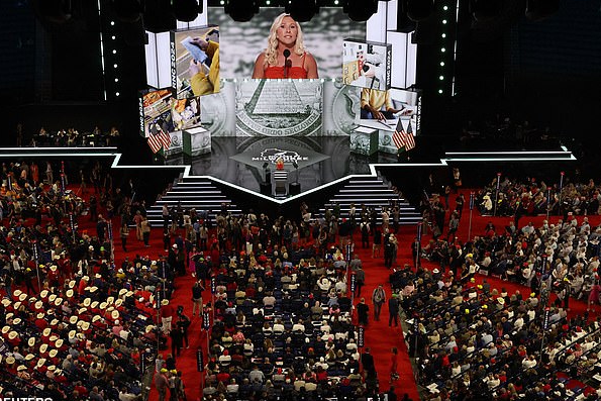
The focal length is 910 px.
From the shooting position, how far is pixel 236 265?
89.0 feet

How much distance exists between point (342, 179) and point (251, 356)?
12.1 meters

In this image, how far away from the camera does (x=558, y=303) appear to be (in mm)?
25288

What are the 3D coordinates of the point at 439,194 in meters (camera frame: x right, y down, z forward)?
(5.42, -0.24, 35.30)

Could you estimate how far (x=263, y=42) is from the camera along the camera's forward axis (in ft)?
120

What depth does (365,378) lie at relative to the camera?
22083 millimetres

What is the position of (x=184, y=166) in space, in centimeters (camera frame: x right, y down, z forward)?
(-441, -130, 3442)

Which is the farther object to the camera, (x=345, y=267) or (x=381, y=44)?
(x=381, y=44)

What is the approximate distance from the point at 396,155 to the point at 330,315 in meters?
12.8

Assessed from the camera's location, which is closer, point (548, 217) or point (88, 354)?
point (88, 354)

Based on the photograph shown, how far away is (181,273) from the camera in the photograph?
28.2 metres

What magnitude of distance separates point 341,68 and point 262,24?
369 cm

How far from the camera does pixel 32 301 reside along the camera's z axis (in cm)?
2540

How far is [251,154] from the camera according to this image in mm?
35706

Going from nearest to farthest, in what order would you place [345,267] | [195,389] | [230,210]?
[195,389], [345,267], [230,210]

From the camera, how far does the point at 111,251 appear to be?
28217mm

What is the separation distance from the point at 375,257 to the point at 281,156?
23.7 ft

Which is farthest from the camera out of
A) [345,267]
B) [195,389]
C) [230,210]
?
[230,210]

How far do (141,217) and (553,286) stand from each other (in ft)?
44.1

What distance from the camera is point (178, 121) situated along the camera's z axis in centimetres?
3494

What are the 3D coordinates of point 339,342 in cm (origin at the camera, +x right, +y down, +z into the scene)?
(100, 361, 2306)

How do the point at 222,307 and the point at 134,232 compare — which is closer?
the point at 222,307

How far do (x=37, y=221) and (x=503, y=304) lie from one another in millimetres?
16119
